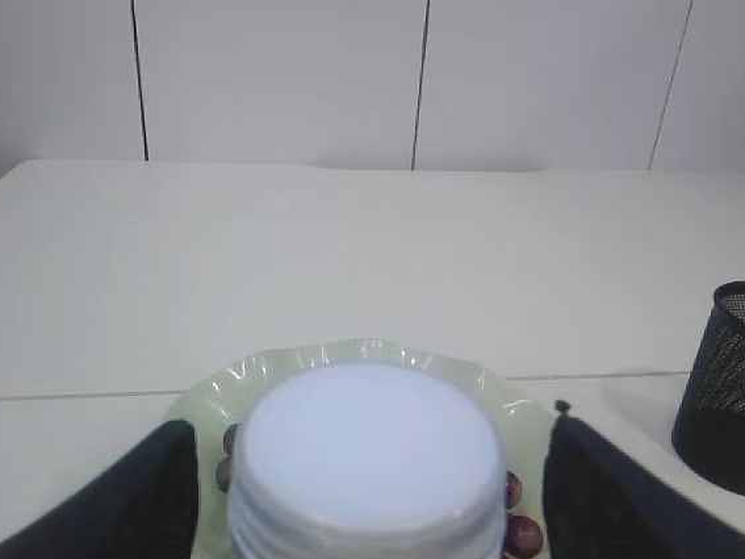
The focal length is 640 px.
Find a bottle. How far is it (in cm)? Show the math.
Location: (365, 505)
Endpoints: (230, 496), (503, 496)
Apparent size = 503 - 230 = 273 px
Actual size: about 3.8 cm
Distance = focal length * actual size / apparent size = 640 * 3.8 / 273 = 8.9 cm
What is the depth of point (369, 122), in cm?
96.2
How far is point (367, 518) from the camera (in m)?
0.081
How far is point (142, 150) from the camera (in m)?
0.936
